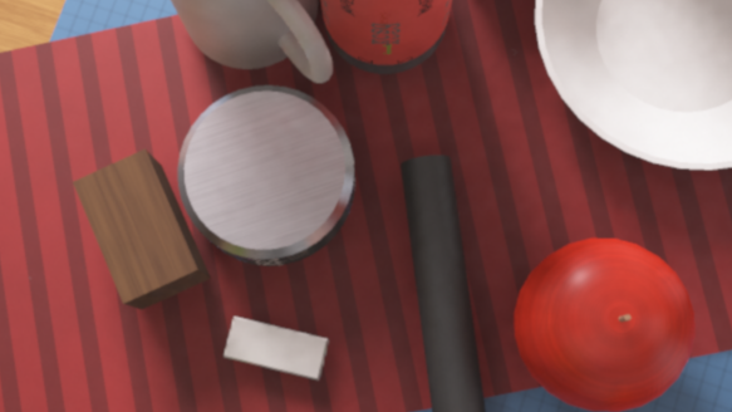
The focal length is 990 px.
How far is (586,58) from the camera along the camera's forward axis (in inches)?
19.87

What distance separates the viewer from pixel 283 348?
18.84 inches

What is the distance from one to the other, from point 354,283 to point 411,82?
107 millimetres

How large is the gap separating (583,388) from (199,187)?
0.197 m

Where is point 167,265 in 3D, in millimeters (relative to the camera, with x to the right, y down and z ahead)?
(-93, 28, 459)

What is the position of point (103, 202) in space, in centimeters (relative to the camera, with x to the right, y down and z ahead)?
(-12.5, -0.2, 46.5)

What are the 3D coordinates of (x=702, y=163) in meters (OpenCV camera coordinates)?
(0.158, -0.020, 0.477)

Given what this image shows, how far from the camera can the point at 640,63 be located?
50.8 centimetres

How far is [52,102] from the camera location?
0.513m

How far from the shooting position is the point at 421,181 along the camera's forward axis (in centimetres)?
47.8

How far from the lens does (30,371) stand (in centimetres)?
48.8

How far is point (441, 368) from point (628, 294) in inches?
3.68

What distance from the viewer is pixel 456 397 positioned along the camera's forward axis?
459mm

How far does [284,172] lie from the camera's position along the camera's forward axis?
46.9 centimetres

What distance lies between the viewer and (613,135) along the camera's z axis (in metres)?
0.481
